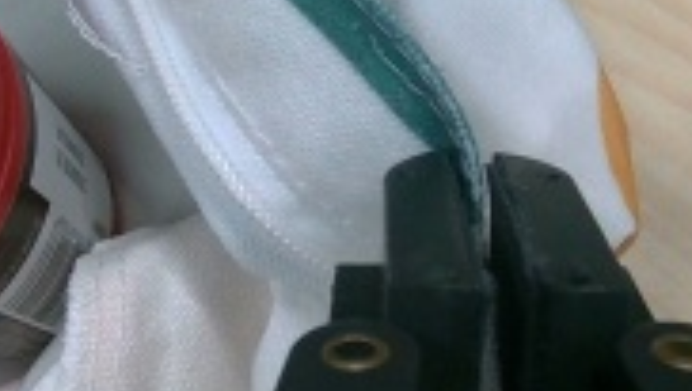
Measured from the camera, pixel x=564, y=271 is 7.7 cm away.
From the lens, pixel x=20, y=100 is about 12.5 cm away.
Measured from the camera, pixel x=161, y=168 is 18.2 cm away.
